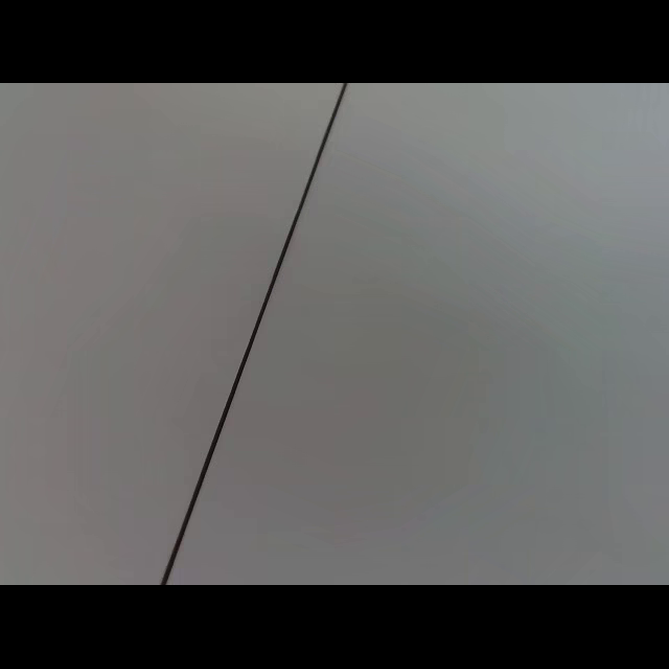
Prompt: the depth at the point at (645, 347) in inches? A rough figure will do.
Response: 16

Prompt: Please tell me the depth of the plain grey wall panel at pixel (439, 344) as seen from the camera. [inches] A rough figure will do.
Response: 15

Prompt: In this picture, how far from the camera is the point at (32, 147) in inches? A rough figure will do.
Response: 15

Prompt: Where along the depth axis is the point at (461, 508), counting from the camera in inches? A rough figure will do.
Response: 15

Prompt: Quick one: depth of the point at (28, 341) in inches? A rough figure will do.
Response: 14

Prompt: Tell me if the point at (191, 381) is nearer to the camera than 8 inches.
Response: No

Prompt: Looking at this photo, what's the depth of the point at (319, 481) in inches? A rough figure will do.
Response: 14

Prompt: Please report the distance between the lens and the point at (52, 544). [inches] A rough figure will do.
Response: 13

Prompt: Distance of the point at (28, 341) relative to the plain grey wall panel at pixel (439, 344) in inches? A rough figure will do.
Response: 9

